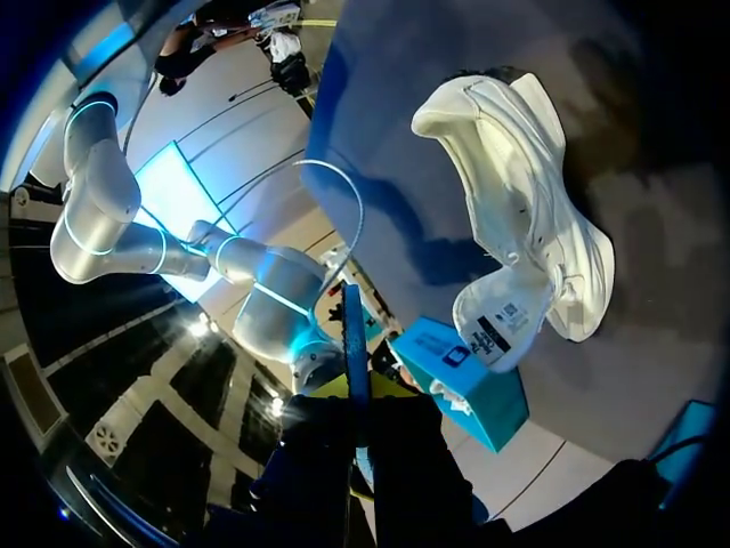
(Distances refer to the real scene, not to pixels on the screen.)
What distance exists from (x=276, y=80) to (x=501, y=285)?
96.84 inches

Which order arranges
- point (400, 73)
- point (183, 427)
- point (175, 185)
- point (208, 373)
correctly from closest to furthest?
point (400, 73) < point (175, 185) < point (183, 427) < point (208, 373)

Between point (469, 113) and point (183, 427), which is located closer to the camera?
point (469, 113)

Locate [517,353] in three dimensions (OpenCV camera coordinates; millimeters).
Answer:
(110, 52, 140)

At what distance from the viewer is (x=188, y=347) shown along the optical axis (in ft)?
14.02

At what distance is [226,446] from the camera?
326.0cm

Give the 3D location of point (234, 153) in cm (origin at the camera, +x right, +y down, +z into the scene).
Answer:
(-112.2, -110.2, 168.2)

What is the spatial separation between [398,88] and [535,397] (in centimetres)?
65.6

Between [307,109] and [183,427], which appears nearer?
[307,109]

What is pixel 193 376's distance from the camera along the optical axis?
384.6 cm

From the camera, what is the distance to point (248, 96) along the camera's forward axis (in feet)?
5.17

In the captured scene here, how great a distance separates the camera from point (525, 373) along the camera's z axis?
401mm

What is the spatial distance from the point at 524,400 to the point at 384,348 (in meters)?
1.59

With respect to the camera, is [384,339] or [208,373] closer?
[384,339]

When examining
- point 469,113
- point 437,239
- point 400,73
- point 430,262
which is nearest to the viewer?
point 469,113

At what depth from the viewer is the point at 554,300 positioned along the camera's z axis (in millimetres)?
144

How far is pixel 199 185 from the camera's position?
3.842 ft

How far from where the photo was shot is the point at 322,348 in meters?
0.33

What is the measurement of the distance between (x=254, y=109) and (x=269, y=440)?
20.685ft

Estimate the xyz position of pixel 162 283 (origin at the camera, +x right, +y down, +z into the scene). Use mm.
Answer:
(-4682, 94, 4204)

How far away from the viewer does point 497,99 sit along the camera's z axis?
0.11m

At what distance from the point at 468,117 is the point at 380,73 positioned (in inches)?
8.95

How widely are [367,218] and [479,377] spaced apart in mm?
468
